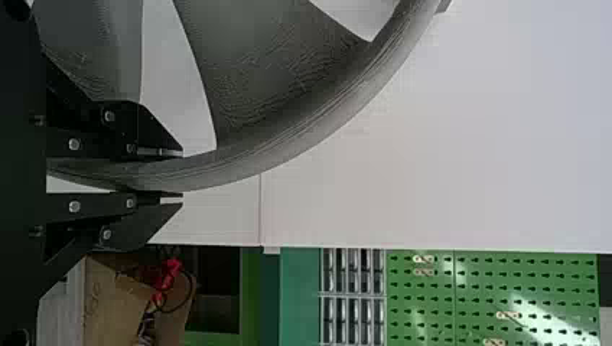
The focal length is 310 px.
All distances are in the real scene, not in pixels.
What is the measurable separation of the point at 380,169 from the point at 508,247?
6.42 inches

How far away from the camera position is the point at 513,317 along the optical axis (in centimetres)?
110.7

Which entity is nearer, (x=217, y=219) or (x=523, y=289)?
(x=217, y=219)

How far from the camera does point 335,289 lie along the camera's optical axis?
103.0 cm

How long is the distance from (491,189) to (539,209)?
0.179ft

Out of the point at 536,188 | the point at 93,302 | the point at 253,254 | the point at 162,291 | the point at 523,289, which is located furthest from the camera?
the point at 523,289

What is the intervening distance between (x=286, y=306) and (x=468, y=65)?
36.8 centimetres

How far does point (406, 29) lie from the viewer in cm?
11.6

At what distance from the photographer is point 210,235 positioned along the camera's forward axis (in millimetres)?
374

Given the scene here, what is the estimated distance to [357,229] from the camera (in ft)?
1.17

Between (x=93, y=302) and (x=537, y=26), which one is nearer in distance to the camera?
(x=537, y=26)

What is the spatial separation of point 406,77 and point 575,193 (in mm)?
225

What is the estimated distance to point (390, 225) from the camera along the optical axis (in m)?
0.35

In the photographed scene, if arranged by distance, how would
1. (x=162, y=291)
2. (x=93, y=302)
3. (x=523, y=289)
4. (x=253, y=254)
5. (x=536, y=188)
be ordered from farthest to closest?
(x=523, y=289) > (x=162, y=291) > (x=93, y=302) > (x=253, y=254) > (x=536, y=188)

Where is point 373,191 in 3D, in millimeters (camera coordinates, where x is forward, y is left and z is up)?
(358, -75, -17)

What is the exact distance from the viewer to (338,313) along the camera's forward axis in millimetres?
1023

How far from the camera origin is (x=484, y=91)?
1.161 feet

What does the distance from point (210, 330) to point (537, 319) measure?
1171 millimetres

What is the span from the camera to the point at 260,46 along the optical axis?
14.5 centimetres

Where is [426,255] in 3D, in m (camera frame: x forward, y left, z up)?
(1.154, -0.442, -0.298)

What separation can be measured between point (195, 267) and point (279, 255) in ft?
3.28

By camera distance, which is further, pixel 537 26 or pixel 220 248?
pixel 220 248

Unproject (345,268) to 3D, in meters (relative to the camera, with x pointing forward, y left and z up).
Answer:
(1.030, -0.126, -0.308)
